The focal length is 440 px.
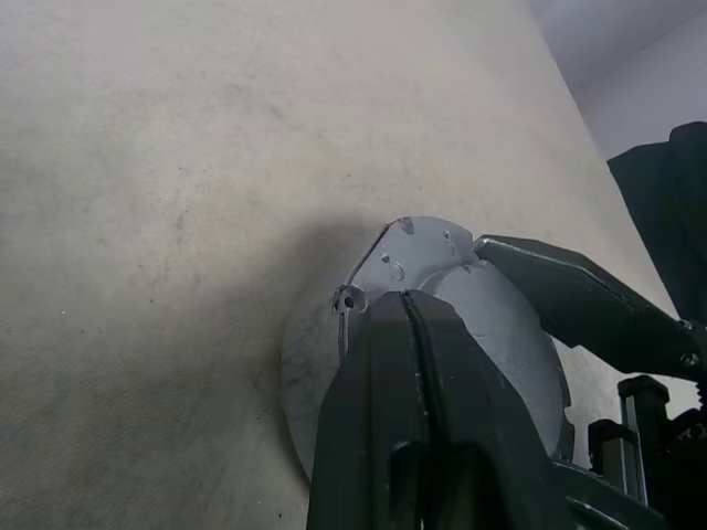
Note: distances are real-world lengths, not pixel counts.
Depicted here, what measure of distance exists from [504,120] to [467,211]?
11.3 cm

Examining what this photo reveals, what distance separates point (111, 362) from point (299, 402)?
0.041m

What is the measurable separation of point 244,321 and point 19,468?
50 millimetres

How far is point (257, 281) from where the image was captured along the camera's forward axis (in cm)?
11.4

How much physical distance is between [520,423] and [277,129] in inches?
4.49

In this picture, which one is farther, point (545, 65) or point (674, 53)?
point (674, 53)

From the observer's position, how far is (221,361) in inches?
3.92

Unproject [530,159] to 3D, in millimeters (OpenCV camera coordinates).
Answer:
(115, -71, 283)

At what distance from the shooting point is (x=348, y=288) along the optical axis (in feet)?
0.334

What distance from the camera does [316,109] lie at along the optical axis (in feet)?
0.518

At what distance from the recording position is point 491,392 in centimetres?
6.3

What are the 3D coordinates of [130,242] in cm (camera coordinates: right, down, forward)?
(-4.9, -0.6, 9.6)

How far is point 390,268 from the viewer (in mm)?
112

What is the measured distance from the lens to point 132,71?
0.113m

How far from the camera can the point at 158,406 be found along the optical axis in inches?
3.45

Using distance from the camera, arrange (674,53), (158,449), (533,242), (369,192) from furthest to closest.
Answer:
(674,53), (369,192), (533,242), (158,449)

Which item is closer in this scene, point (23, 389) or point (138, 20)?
point (23, 389)

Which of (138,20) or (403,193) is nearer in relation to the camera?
(138,20)

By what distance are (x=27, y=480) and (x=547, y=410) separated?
0.117 m

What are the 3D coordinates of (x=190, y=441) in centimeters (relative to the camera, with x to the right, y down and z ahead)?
(-3.3, 3.6, 8.9)

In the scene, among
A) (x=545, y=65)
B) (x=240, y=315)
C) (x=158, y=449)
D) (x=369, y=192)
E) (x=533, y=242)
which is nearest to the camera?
(x=158, y=449)

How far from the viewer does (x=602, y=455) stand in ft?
0.441
